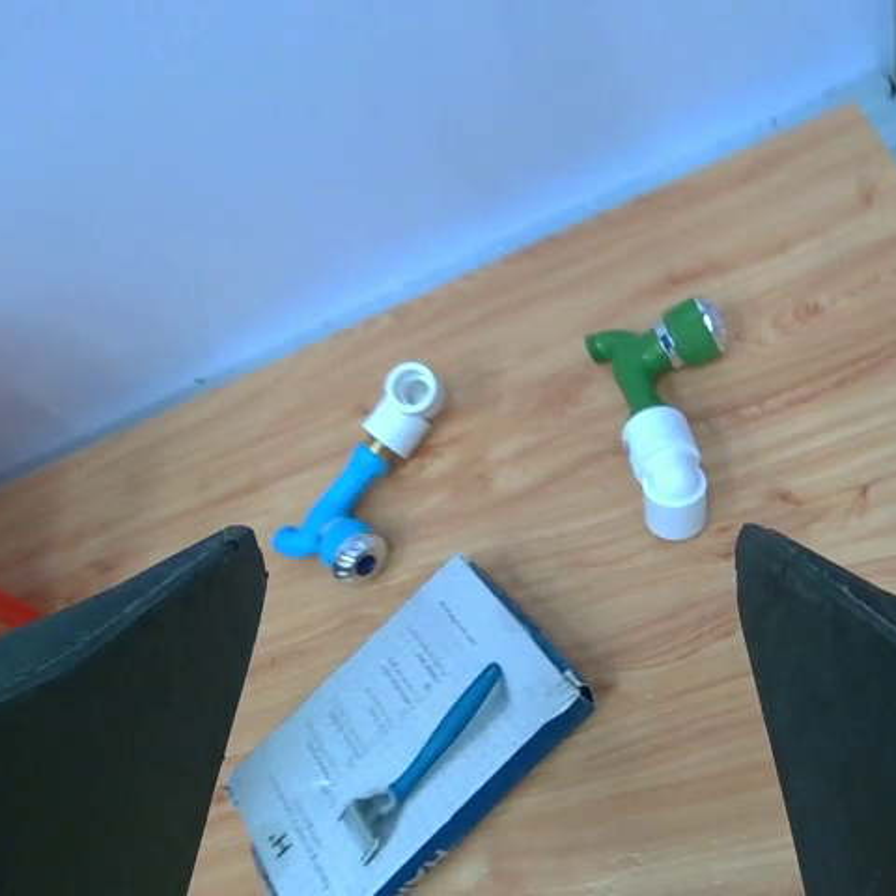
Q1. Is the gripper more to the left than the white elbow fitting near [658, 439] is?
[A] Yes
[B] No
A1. A

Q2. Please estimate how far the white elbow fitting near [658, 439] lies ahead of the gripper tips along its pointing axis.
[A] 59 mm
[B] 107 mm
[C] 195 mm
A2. C

